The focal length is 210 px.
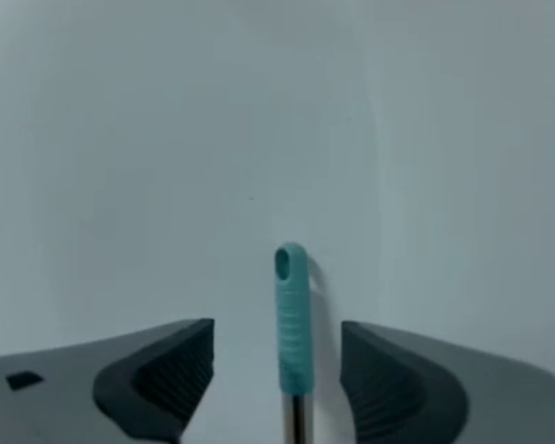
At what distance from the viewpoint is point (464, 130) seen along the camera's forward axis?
8.2 cm

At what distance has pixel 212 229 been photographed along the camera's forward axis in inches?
5.28

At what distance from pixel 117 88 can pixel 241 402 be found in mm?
274

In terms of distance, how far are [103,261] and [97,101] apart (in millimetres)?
129

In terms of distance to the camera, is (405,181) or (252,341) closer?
(405,181)

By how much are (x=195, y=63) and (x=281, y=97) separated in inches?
2.86

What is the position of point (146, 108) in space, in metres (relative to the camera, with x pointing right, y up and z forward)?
(-0.096, 0.083, 0.128)

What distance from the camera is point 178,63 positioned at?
0.129m

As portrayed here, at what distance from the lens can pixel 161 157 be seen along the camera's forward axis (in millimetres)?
130

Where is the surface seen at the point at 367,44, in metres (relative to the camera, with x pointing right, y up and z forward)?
(0.068, 0.132, 0.121)

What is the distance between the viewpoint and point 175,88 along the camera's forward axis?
129 mm

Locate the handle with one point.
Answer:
[289,331]

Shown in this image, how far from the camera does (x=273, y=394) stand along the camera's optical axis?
143 millimetres

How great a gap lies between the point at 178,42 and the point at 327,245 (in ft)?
0.641

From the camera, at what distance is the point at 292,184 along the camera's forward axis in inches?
5.20

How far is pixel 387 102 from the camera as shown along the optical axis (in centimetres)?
11.6
